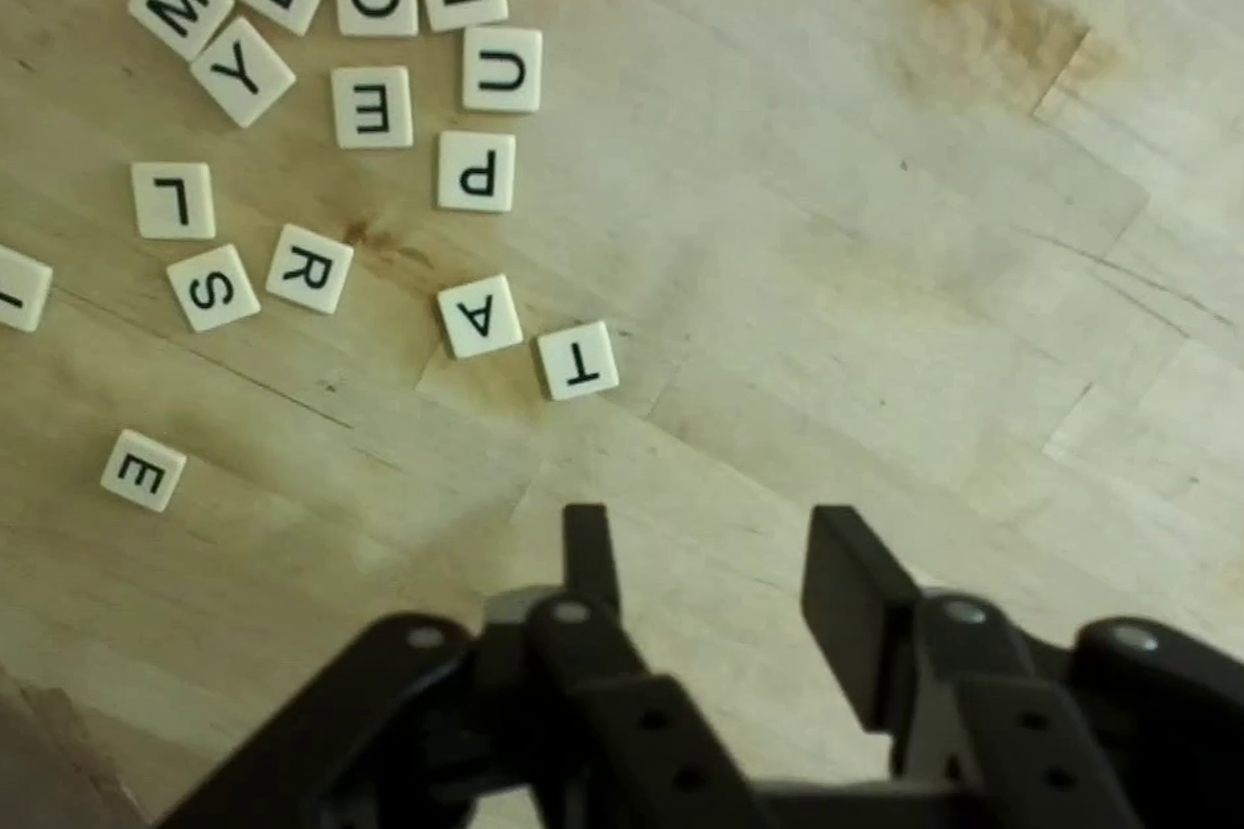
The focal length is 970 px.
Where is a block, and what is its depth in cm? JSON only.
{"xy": [479, 317], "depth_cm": 25.6}
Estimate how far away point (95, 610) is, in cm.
28.9
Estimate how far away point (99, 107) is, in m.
0.239
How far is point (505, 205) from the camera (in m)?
0.247
